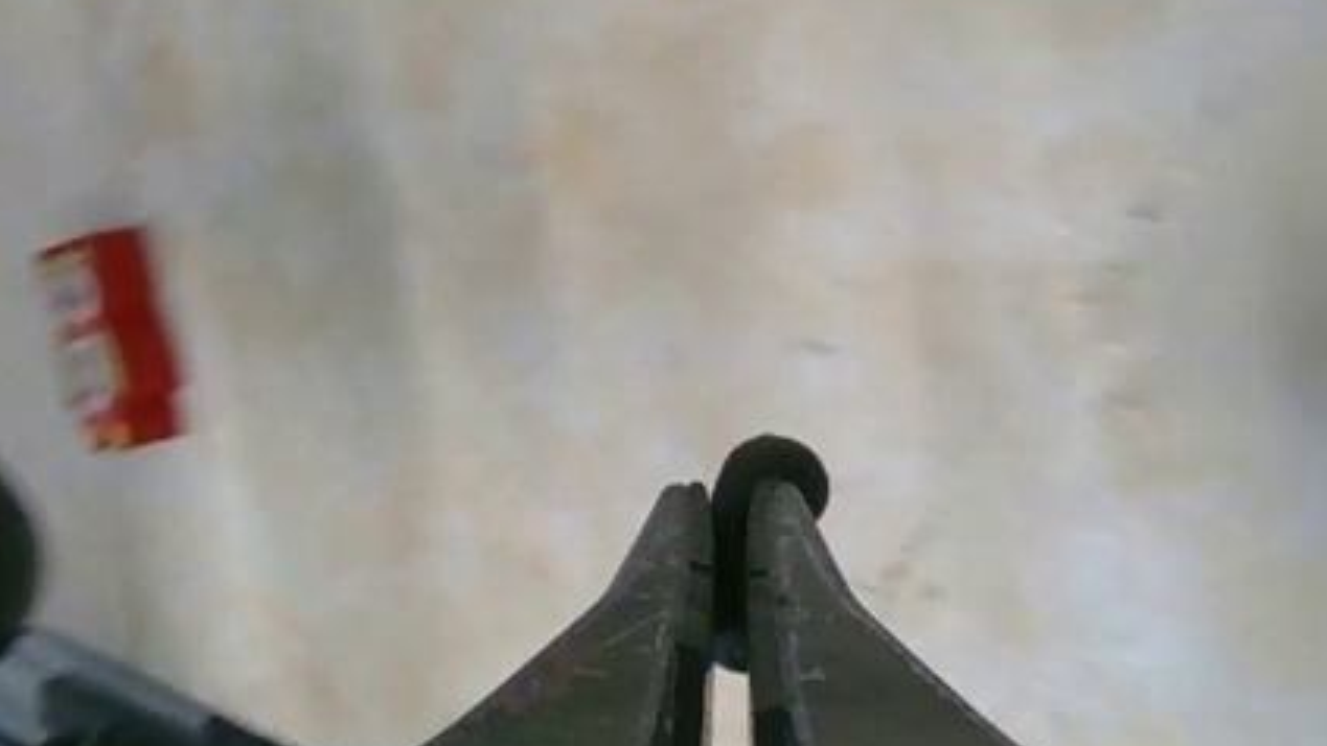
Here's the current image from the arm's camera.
Along its longest axis, the red owl block @ column 114, row 349 measures seven centimetres.
The camera is separated from the red owl block @ column 114, row 349 by forty-two centimetres.
